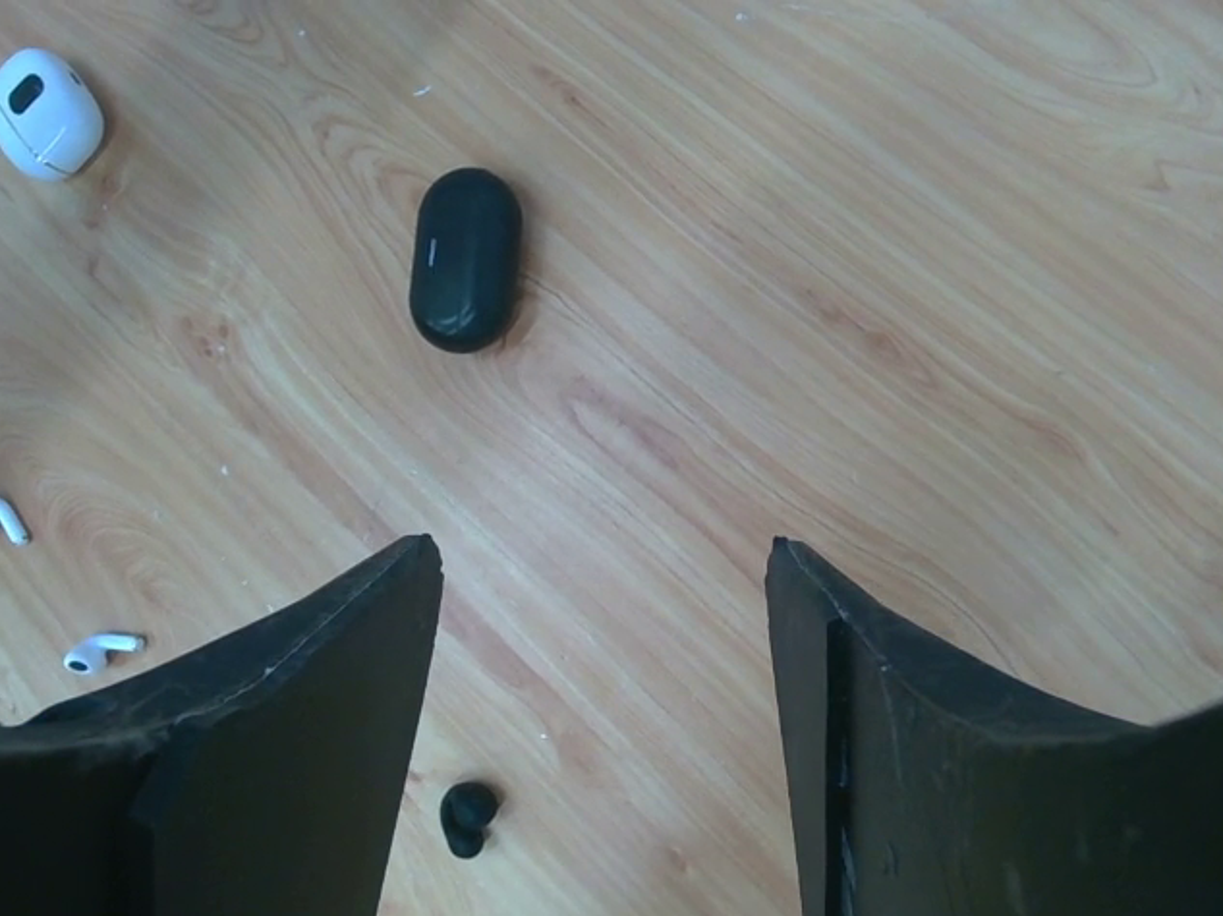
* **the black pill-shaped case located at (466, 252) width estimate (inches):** 1.5
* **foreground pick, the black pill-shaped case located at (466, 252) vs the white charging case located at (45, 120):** black pill-shaped case
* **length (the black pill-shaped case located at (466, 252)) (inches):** 2.6
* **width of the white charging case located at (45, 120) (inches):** 2.0
